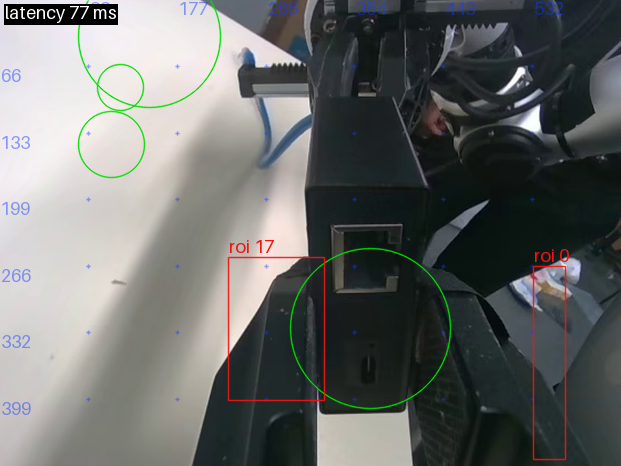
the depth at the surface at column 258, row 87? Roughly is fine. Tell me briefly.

0.28 m or so.

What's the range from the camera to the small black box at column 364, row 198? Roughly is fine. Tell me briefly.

Depth: 0.07 m.

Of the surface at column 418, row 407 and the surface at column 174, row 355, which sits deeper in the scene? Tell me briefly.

The surface at column 174, row 355.

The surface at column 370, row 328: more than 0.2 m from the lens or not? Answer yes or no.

no

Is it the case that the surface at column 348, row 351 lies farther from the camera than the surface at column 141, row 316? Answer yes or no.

no

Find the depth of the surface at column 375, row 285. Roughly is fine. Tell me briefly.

Somewhere near 0.08 m.

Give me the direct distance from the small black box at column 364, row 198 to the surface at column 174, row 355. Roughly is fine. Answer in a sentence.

It comes to 0.16 m.

